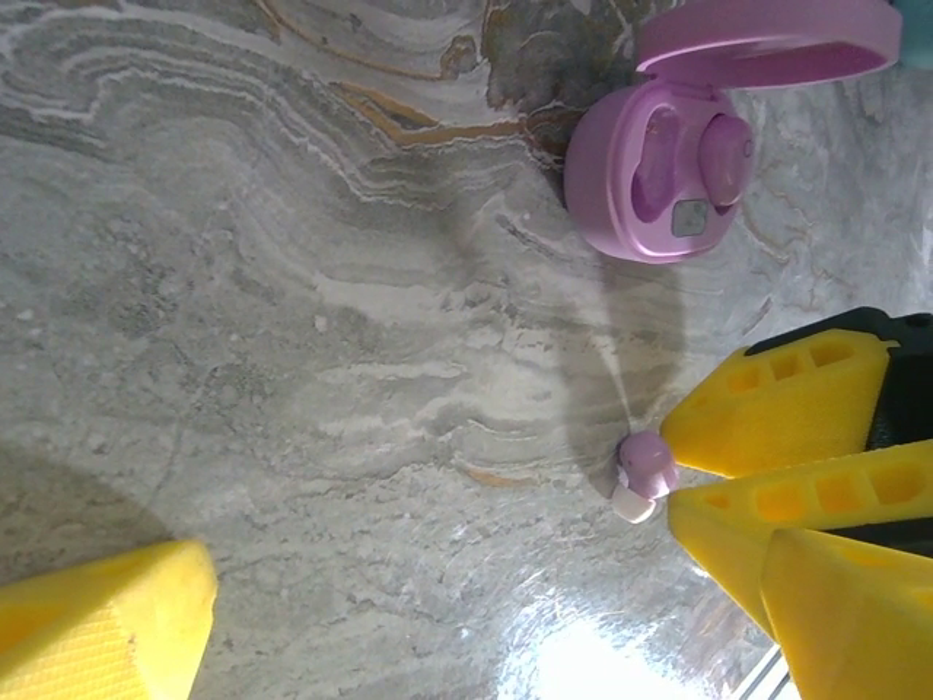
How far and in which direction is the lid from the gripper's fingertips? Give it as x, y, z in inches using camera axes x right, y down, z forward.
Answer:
1.5, -3.5, 0.2
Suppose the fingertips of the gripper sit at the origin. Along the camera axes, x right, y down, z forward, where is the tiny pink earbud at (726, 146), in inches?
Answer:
2.3, -3.3, 1.6
